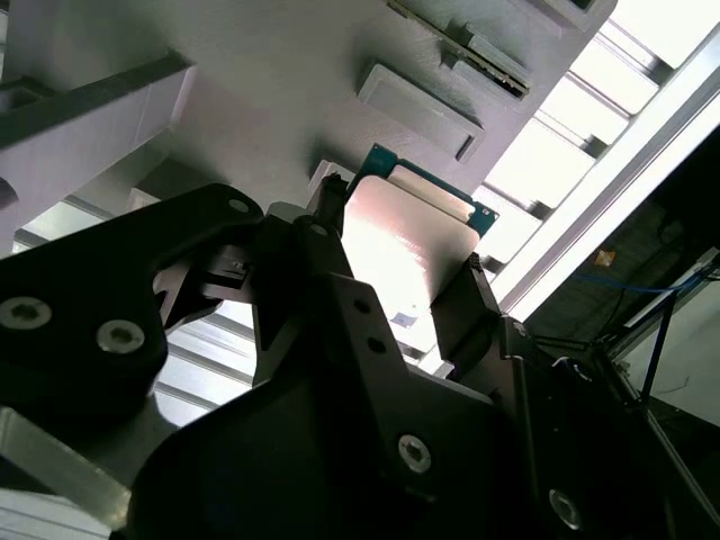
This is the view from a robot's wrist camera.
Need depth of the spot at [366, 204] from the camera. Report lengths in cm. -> 13.9 centimeters.
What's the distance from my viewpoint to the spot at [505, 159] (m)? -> 0.218 meters.
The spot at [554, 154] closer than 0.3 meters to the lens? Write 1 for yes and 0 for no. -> 1
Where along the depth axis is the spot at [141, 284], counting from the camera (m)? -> 0.078 meters.
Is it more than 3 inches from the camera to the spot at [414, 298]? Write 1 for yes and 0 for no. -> 1
